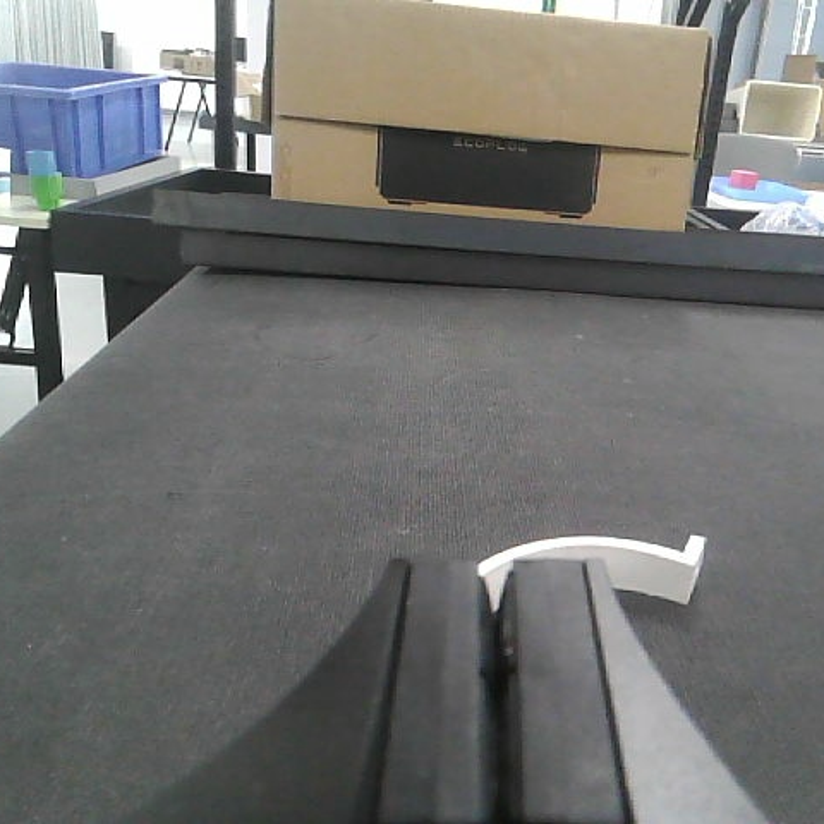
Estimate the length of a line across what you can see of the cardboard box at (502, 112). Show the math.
True size ≈ 45.5 cm
Opposite edges: (275, 94), (697, 128)
Apparent size = √((697 - 275)² + (128 - 94)²) = 423 px
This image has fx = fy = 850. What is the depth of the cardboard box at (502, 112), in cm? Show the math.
Distance = focal length × true size / apparent size = 850 × 45.5 / 423 = 91.4 cm
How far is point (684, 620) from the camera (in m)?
0.387
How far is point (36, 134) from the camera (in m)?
1.404
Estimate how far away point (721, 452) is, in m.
0.573
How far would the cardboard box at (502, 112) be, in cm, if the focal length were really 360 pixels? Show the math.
Distance = focal length × true size / apparent size = 360 × 45.5 / 423 = 38.7 cm
